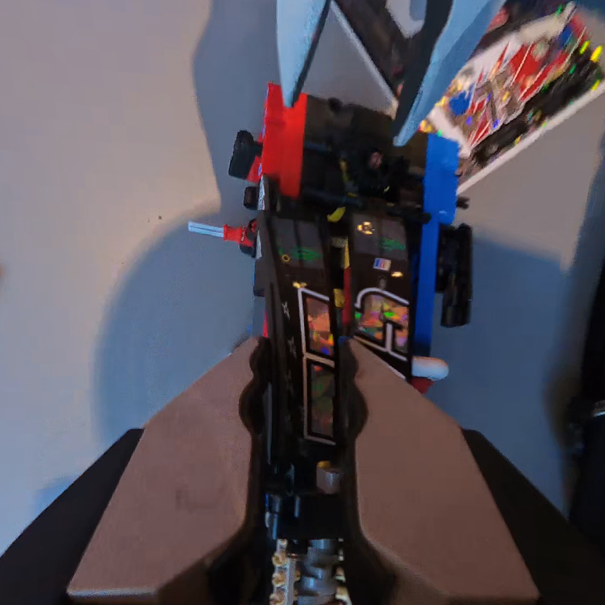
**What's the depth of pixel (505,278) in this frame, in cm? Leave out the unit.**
27

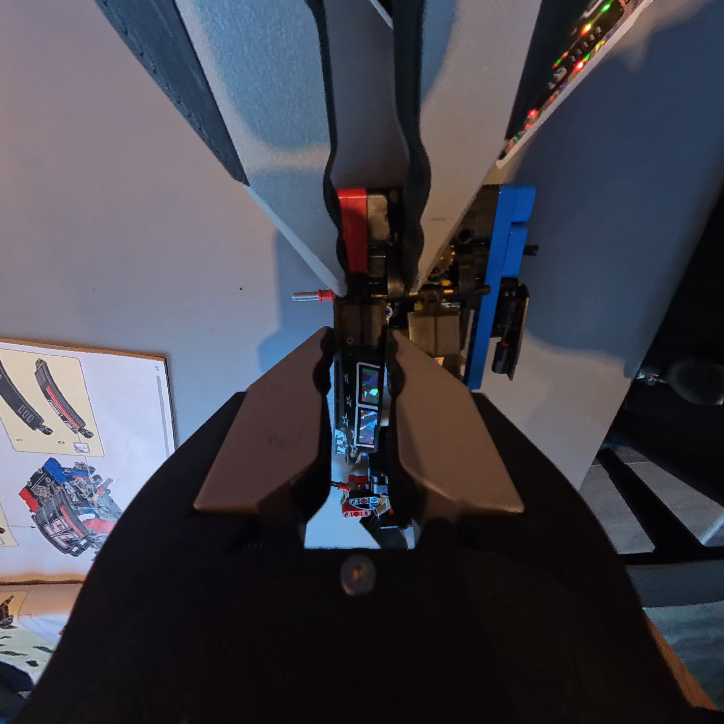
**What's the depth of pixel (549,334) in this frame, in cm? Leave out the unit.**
22

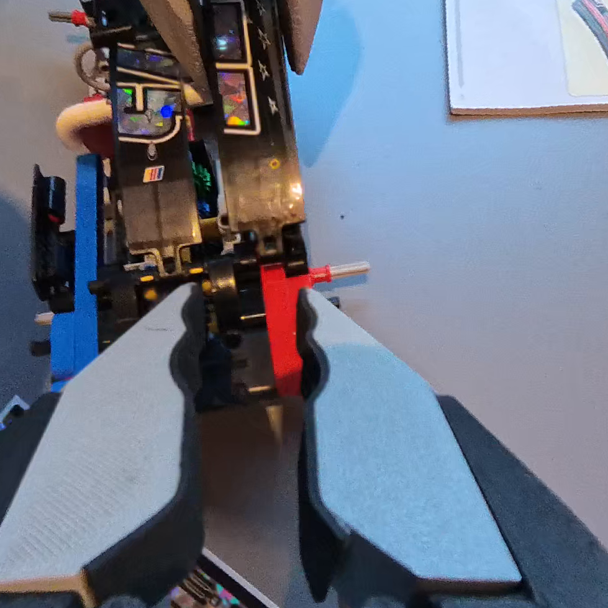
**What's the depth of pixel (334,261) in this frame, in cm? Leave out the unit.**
22

